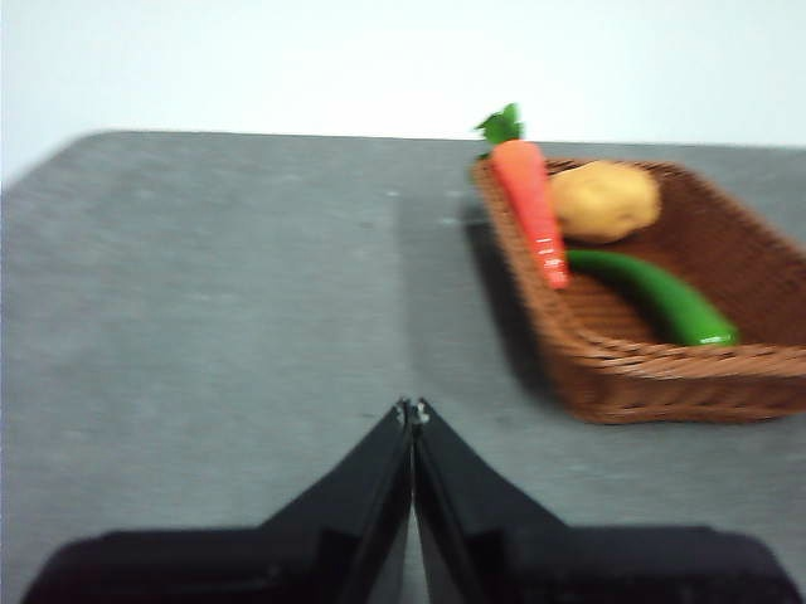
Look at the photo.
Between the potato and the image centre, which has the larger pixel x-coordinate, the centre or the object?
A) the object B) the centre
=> A)
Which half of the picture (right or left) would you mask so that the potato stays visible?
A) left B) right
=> A)
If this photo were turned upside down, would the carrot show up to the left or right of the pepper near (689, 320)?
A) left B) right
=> B)
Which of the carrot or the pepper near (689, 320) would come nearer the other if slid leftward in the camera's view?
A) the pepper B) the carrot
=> A)
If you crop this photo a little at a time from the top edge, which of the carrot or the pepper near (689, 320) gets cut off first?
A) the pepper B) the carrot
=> B)
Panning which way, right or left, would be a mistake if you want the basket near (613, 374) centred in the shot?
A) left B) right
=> A)
